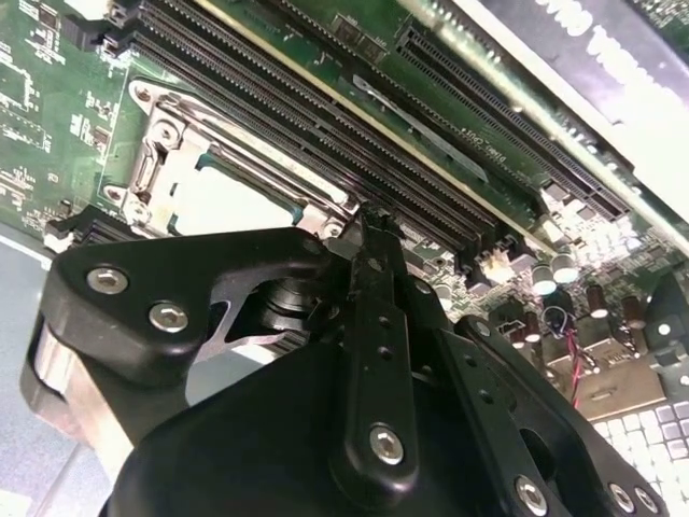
Prompt: Where along the depth axis is the spot at (467,98), counting from the camera?
A. 2.8 centimetres B. 5.7 centimetres C. 23.7 centimetres D. 11.6 centimetres
Response: D.

Prompt: Where along the depth axis is the spot at (218,193), counting from the camera?
A. 34.6 centimetres B. 15.9 centimetres
Response: B.

Prompt: Where along the depth axis is the spot at (104,269), counting from the camera?
A. 15.4 centimetres B. 33.2 centimetres C. 3.3 centimetres D. 7.2 centimetres
Response: D.

Prompt: Where along the depth axis is the spot at (671,480), counting from the camera?
A. 24.1 centimetres B. 40.7 centimetres C. 14.3 centimetres D. 8.5 centimetres
Response: C.

